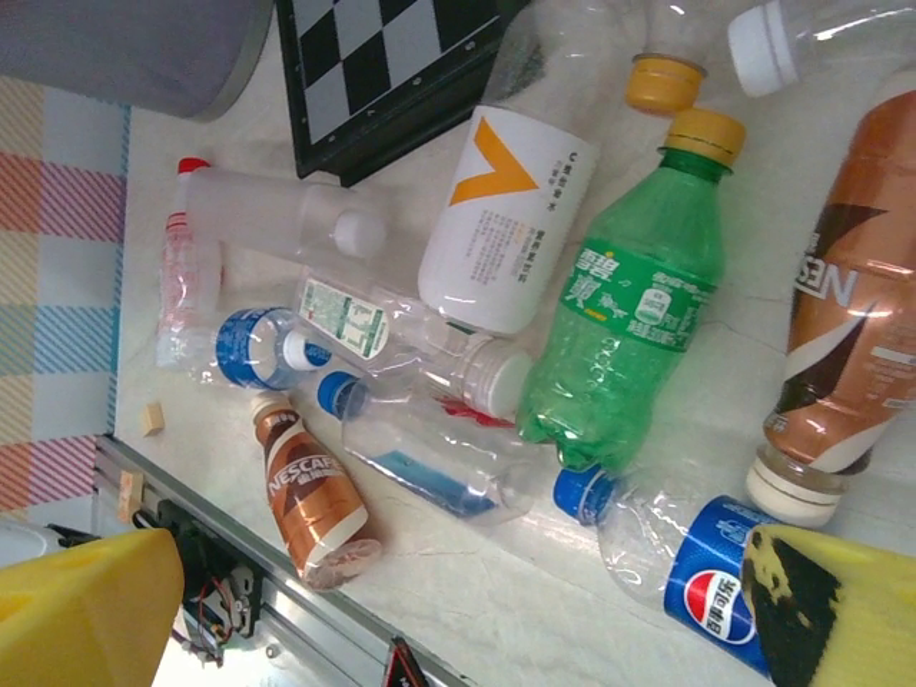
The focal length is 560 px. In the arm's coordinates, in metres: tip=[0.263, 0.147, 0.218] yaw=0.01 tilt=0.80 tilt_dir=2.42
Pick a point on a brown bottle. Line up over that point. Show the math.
Brown bottle: at (859, 329)
Going straight down, the gripper lands at: (736, 433)
Gap right in the picture ≈ 0.049 m
Gap up in the picture ≈ 0.043 m
Picture right, in the arm's axes = (cos(yaw), sin(yaw)) = (cos(0.01), sin(0.01)) = (1.000, 0.010)
Picture up, in the arm's axes = (-sin(yaw), cos(yaw)) = (-0.010, 1.000)
Move = gap right * picture right + gap up * picture up = 0.049 * (1.000, 0.010) + 0.043 * (-0.010, 1.000) = (0.049, 0.043) m
New position = tip + move = (0.263, 0.147) + (0.049, 0.043) = (0.312, 0.190) m
Distance to move = sqrt(0.049^2 + 0.043^2) = 0.065 m
Lined up already (within 0.02 m)? 0.065 >= 0.02, so no
